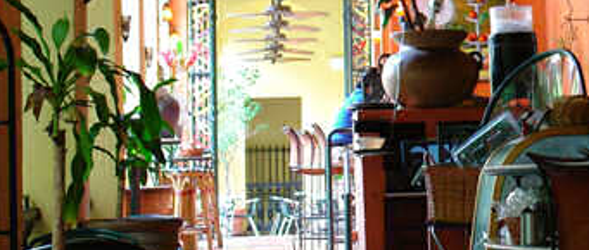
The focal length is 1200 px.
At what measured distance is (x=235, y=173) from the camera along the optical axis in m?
19.7

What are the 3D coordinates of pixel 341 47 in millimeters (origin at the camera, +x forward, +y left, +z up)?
(20693, -803, 1340)

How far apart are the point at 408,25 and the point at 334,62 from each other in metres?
14.3

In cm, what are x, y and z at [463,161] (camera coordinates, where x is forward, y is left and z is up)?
(527, -75, -16)

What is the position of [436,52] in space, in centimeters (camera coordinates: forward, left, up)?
(631, -75, 38)

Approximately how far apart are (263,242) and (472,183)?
6.79 meters

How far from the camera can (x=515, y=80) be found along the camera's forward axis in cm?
610

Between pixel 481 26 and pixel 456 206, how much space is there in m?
9.96

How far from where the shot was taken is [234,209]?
14584 mm

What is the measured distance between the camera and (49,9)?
640 centimetres

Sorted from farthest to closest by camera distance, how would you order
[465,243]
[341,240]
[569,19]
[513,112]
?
[569,19], [341,240], [465,243], [513,112]

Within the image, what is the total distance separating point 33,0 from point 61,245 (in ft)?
8.43

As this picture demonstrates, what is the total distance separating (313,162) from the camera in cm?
1164

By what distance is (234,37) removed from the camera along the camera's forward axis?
66.5 feet

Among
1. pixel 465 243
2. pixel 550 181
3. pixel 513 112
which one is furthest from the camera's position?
pixel 465 243

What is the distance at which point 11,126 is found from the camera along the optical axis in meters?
3.55

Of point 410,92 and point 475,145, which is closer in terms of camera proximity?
point 475,145

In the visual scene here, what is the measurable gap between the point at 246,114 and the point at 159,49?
4.11 metres

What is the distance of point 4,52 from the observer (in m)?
4.56

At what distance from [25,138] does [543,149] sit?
3049 millimetres

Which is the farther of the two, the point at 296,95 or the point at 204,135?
the point at 296,95

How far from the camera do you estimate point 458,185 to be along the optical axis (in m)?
5.18

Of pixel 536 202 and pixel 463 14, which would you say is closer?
pixel 536 202
